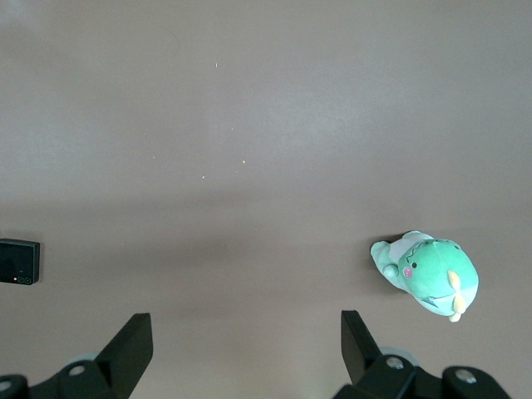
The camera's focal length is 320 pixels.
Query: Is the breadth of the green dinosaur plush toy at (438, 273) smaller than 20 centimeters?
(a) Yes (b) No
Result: a
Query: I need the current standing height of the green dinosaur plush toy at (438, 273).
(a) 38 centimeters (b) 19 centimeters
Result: b
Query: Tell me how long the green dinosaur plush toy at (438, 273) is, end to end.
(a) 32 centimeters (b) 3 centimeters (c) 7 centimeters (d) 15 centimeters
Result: d
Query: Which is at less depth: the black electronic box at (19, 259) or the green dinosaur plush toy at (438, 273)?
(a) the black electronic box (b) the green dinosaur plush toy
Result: b
